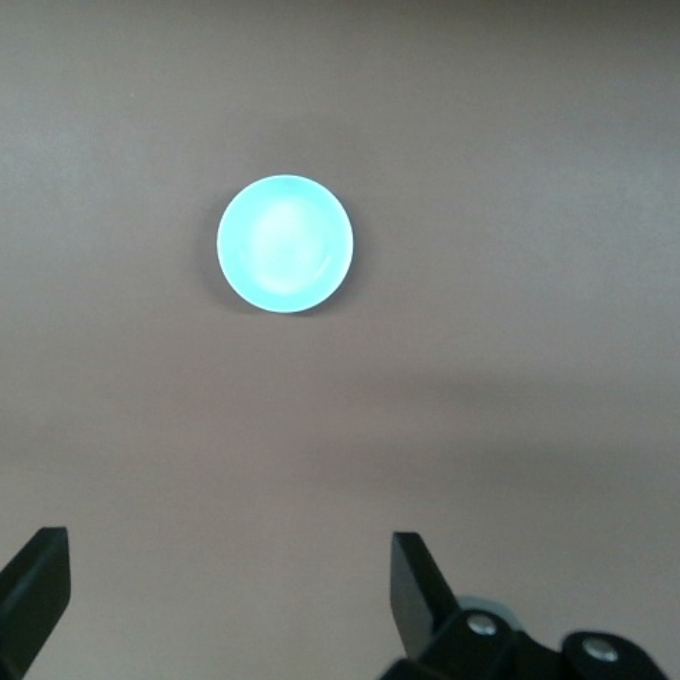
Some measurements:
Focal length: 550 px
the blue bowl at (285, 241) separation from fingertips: 392 mm
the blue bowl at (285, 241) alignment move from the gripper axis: 28 mm right and 113 mm up
